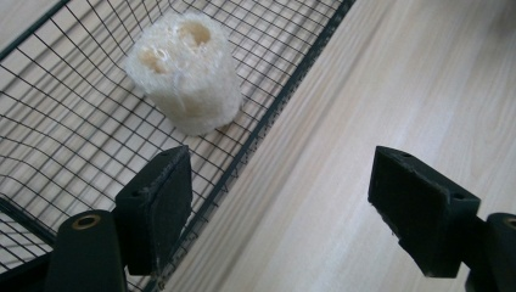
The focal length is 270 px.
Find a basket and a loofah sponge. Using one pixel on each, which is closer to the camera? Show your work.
Basket: pixel (84, 130), depth ~ 21.6 cm
Loofah sponge: pixel (179, 65), depth ~ 14.7 cm
Comparison: 14.7 < 21.6
Closer to the camera: loofah sponge
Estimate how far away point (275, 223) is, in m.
0.206
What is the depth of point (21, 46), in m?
0.234
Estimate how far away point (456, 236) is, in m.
0.067
